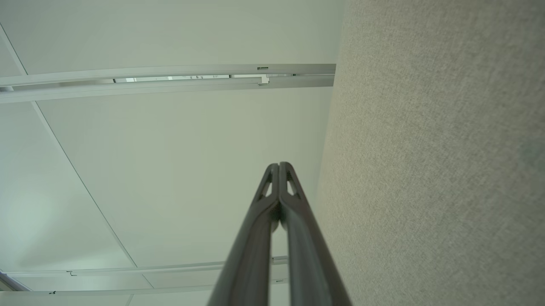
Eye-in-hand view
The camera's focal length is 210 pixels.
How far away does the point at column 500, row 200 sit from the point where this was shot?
0.106 metres from the camera.
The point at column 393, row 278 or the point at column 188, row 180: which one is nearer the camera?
That would be the point at column 393, row 278.
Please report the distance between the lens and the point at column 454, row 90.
That's 0.131 metres.
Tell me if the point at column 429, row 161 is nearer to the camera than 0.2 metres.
Yes
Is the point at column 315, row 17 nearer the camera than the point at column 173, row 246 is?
Yes
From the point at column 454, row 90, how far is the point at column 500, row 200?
They're about 0.071 metres apart.
